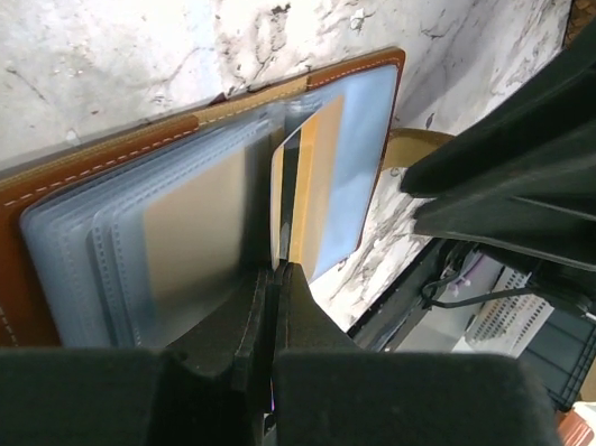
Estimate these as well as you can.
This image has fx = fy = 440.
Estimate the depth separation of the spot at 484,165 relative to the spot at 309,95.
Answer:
1.7 inches.
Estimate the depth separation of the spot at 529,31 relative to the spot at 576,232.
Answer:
4.8 inches.
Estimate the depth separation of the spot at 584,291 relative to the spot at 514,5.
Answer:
5.4 inches.
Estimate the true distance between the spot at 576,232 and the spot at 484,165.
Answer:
1.8 inches.
